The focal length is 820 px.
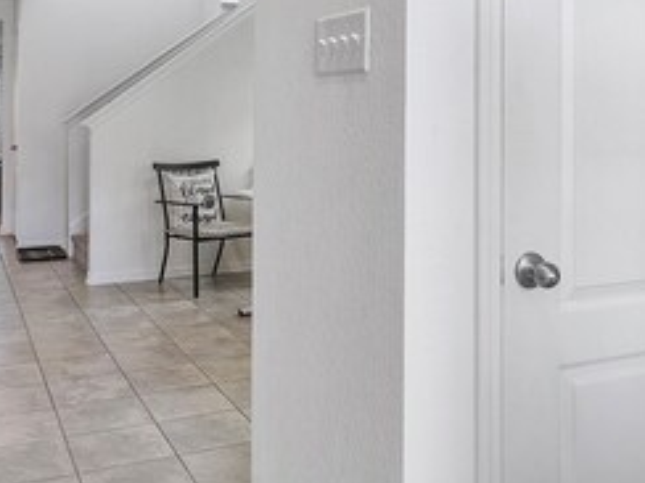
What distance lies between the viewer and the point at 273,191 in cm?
182

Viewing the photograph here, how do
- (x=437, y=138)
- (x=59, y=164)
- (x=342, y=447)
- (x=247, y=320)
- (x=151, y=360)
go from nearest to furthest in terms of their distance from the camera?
(x=437, y=138) → (x=342, y=447) → (x=151, y=360) → (x=247, y=320) → (x=59, y=164)

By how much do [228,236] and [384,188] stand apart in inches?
170

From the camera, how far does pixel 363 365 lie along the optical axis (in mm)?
1480

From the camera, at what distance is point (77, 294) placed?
550 centimetres

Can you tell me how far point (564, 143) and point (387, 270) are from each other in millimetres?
401

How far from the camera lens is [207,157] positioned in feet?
20.3

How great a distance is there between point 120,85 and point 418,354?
6.54 m

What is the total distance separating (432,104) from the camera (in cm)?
131

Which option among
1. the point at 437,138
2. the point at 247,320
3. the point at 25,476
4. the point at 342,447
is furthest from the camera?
the point at 247,320

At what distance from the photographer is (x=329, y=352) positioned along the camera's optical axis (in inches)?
63.2

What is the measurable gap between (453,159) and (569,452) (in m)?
0.60

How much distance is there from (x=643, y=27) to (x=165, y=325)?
144 inches

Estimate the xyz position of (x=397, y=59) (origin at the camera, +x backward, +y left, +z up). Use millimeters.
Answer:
(-1301, -123, 299)

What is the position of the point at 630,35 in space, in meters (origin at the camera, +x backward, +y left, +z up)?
(-1.49, -0.58, 0.39)

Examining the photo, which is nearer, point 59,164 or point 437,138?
point 437,138

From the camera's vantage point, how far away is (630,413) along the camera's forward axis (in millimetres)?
1616

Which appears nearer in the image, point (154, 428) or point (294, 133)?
point (294, 133)

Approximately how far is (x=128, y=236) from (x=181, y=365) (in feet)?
7.08

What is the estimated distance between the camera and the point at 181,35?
7.69 meters

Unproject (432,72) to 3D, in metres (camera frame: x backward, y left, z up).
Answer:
(-1.30, -0.18, 0.28)

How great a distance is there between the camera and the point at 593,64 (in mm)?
1465

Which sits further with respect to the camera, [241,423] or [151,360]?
[151,360]
